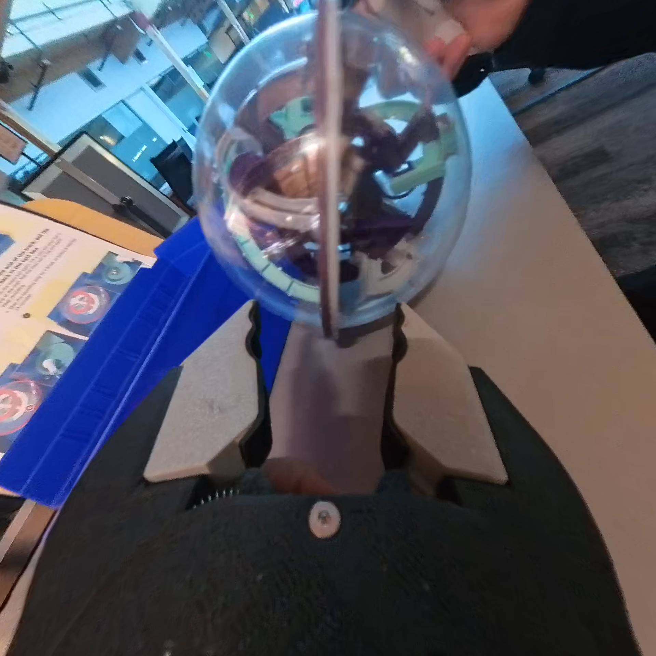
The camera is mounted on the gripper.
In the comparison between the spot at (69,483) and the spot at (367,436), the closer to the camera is the spot at (367,436).
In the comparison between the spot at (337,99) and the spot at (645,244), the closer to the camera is the spot at (337,99).
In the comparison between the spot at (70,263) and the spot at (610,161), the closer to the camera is the spot at (70,263).
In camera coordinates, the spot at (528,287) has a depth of 15.5cm.
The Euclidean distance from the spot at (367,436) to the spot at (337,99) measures 15.9cm.
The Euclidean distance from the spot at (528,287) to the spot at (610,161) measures 137.2cm.
